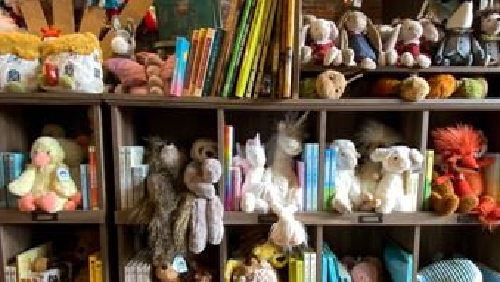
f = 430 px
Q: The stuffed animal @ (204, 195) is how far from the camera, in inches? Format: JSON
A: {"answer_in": 45.9}
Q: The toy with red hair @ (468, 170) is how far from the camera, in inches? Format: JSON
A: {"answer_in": 50.0}
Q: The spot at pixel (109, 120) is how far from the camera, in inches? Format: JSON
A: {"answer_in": 48.0}
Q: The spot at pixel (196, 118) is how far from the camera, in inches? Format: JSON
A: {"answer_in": 55.4}
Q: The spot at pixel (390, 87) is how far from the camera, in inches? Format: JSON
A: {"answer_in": 48.2}
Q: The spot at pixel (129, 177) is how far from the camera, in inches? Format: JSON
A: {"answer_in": 47.4}
